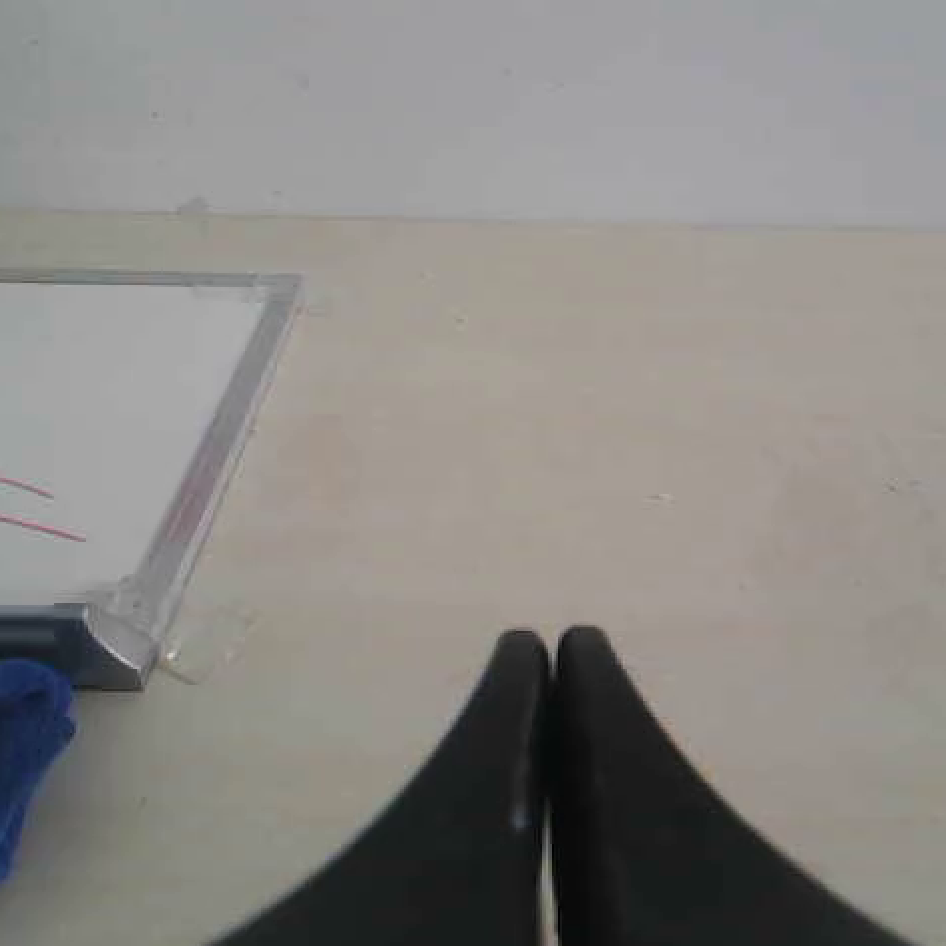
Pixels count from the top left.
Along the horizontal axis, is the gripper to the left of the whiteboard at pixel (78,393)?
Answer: no
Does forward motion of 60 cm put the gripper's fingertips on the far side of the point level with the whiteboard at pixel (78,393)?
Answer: yes
